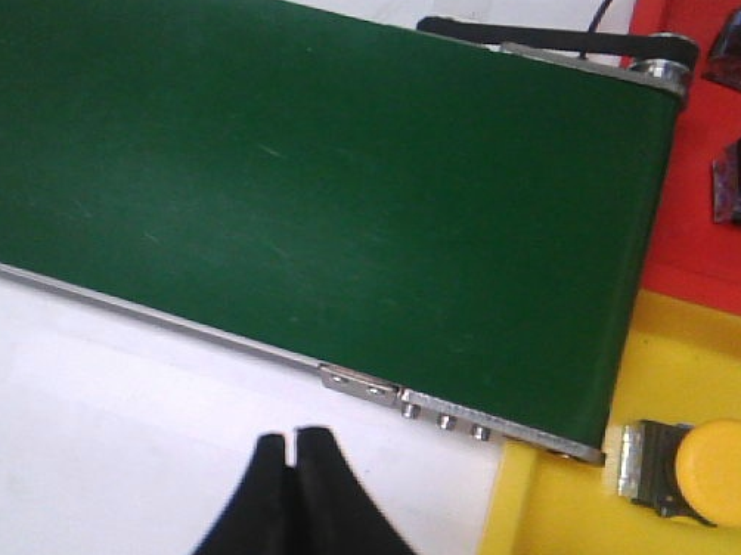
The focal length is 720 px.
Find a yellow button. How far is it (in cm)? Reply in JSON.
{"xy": [722, 455], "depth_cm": 25.6}
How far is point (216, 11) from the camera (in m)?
0.322
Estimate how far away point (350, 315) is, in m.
0.289
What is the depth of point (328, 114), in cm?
30.7
